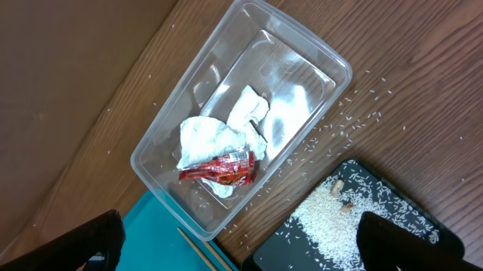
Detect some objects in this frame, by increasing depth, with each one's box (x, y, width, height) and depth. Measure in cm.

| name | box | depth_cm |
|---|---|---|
| red wrapper | [179, 151, 76, 35] | 41.1 |
| black tray | [243, 159, 221, 112] | 41.4 |
| clear plastic container | [131, 0, 221, 240] | 41.8 |
| crumpled white tissue | [177, 86, 92, 112] | 43.5 |
| teal mat | [116, 191, 121, 80] | 50.9 |

